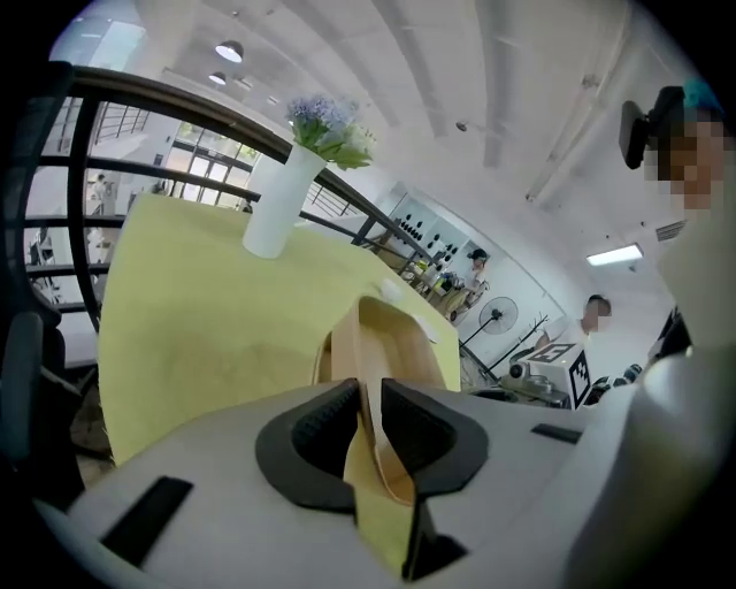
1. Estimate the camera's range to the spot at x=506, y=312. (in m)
2.732 m
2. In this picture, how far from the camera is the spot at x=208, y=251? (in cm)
24.0 cm
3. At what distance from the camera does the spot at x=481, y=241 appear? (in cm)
346.9 cm
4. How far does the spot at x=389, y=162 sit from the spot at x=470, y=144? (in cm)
212.5 cm
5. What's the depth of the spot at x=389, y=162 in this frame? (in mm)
4020 mm
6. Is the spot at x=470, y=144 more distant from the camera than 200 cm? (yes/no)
yes
